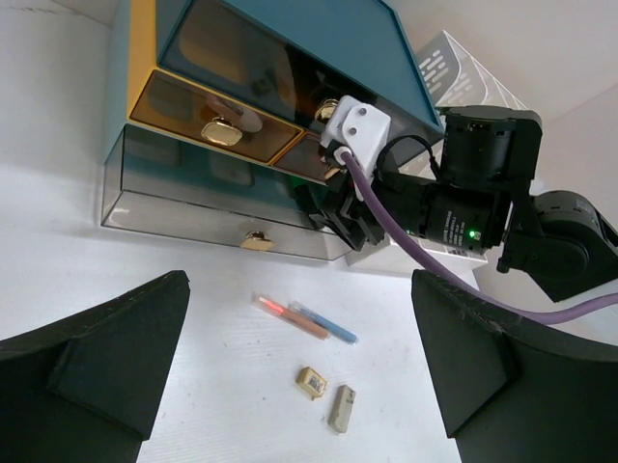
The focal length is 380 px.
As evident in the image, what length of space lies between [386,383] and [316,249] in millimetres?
224

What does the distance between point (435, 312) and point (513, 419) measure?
0.157 ft

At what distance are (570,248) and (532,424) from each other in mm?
253

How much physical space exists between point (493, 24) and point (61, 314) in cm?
70.5

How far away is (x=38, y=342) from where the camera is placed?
0.259 feet

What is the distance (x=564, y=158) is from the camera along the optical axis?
2.754 feet

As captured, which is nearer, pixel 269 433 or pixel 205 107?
pixel 205 107

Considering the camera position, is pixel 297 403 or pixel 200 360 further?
pixel 297 403

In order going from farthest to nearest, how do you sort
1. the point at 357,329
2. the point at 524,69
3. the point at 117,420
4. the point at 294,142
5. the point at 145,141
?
1. the point at 524,69
2. the point at 357,329
3. the point at 145,141
4. the point at 294,142
5. the point at 117,420

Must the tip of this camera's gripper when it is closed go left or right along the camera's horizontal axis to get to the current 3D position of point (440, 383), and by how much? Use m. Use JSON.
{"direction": "right", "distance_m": 0.045}

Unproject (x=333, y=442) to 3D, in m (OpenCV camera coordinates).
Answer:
(0.026, 0.247, 0.451)

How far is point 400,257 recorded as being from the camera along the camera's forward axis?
610 millimetres

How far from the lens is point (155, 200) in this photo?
0.35 m

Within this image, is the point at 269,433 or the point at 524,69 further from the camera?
the point at 524,69

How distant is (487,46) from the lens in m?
0.64

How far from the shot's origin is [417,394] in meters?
0.59

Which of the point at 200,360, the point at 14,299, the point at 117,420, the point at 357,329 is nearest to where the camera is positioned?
the point at 117,420

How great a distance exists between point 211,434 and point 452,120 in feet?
1.17

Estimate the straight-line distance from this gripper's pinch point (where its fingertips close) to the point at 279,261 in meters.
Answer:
0.37

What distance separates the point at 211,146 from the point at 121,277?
161mm

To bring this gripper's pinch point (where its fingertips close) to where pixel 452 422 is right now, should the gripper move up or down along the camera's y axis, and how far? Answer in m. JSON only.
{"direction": "down", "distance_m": 0.036}

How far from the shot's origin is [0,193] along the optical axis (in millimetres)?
334

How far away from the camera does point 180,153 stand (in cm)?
47.9

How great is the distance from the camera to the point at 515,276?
0.88m

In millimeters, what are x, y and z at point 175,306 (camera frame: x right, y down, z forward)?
(-49, 25, 137)

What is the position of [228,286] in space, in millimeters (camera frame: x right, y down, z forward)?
(-98, 59, 447)

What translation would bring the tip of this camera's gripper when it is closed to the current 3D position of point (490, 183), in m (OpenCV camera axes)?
(0.144, -0.057, 0.142)
